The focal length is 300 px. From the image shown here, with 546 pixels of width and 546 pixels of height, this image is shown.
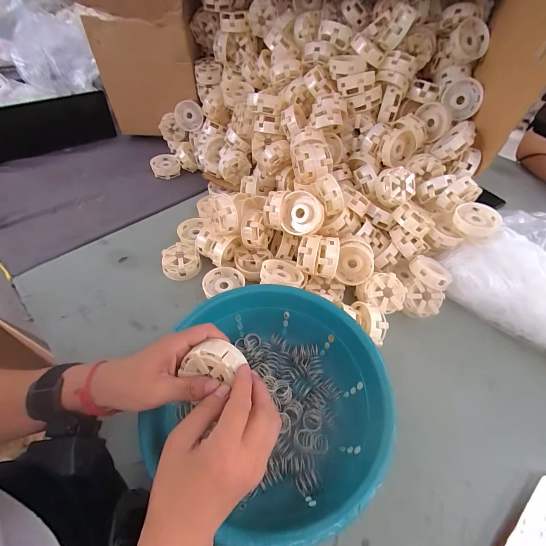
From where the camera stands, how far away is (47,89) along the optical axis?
0.771 m

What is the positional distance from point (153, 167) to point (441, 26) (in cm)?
65.9

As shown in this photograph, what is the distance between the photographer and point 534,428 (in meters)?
0.387

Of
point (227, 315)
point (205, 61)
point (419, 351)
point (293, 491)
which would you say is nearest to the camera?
point (293, 491)

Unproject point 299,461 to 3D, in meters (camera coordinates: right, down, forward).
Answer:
(0.029, 0.209, 0.328)

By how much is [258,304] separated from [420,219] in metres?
0.299

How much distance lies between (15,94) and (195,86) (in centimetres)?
42.1

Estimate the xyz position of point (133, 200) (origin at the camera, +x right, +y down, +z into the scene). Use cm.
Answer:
(-31.1, -16.3, 66.3)

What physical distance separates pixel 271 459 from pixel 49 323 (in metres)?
0.385

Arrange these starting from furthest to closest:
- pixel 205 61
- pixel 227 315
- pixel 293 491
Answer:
pixel 205 61
pixel 227 315
pixel 293 491

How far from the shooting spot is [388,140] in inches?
20.98

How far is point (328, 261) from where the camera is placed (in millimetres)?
450

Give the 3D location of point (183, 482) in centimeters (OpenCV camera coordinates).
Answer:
(-6.4, 14.9, 21.1)

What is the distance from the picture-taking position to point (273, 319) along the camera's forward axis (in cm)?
42.4

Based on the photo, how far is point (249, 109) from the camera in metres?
0.561

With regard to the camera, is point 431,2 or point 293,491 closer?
point 293,491

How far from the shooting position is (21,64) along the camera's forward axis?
2.520 feet

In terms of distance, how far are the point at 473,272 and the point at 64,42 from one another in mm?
1130

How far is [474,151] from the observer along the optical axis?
0.509 meters

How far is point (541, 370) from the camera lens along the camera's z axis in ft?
1.444

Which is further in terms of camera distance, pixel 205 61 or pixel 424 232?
pixel 205 61

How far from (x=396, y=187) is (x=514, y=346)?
0.311 m

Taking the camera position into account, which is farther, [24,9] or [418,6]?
[24,9]
